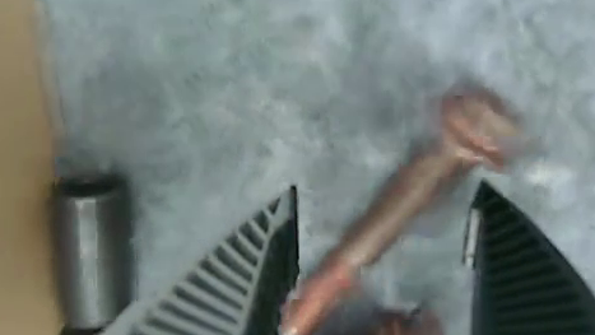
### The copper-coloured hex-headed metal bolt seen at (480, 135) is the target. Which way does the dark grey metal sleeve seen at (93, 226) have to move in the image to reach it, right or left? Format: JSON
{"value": "right"}

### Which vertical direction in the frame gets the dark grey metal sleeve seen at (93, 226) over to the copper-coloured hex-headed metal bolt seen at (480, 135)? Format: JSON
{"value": "up"}

